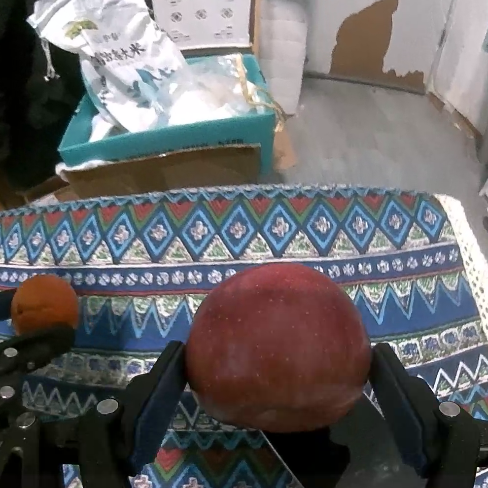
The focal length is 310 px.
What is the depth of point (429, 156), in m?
1.032
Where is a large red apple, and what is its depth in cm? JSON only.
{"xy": [279, 345], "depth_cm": 9.3}
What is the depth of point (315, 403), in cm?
9.4
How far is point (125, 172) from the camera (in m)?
0.423
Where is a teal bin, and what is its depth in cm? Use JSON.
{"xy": [254, 126], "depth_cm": 42.0}
